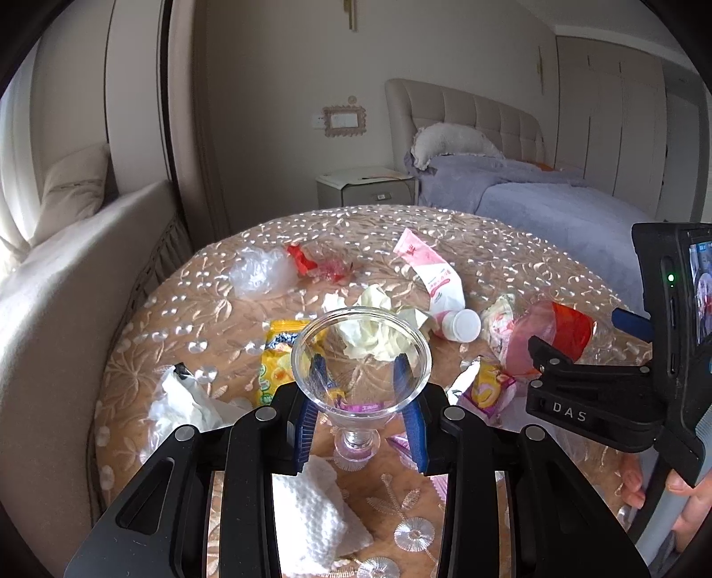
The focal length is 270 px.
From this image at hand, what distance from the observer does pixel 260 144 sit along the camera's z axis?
1267 mm

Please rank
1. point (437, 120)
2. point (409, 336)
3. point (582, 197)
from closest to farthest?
point (409, 336), point (582, 197), point (437, 120)

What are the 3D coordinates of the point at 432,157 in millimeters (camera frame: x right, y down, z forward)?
(426, -796, 1369)

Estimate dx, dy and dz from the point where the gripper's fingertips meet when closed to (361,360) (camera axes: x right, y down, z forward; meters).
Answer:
(0.002, -0.009, -0.020)

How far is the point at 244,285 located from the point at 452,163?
1359 millimetres

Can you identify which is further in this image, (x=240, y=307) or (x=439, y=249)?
(x=439, y=249)

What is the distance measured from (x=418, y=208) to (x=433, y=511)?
0.604 meters

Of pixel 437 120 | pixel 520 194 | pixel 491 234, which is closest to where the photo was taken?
pixel 491 234

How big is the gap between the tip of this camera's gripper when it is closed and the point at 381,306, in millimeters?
87

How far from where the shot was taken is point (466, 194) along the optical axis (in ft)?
3.814

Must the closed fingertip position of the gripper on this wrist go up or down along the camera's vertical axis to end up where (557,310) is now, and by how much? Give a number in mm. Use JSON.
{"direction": "up", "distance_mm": 26}

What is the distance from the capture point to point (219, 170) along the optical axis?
1.221 meters

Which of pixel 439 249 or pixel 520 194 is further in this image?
pixel 520 194

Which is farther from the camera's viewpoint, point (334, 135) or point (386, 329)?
point (334, 135)

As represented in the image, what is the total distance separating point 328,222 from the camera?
1.764 ft

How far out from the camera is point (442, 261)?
0.286 metres

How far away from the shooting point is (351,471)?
0.161 metres

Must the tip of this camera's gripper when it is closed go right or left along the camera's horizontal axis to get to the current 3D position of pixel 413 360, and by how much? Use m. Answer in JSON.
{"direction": "right", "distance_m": 0.020}

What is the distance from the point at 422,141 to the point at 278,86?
877 mm

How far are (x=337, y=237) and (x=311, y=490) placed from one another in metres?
0.415

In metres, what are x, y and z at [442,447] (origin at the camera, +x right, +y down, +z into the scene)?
(0.024, 0.042, 0.066)

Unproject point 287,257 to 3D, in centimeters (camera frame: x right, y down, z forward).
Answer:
(-8.4, -4.9, 32.4)

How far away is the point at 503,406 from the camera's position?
0.524 feet

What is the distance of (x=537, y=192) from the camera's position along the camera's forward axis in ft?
3.340

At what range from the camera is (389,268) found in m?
0.382

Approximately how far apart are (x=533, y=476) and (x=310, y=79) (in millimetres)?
1728

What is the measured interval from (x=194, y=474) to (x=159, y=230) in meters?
0.800
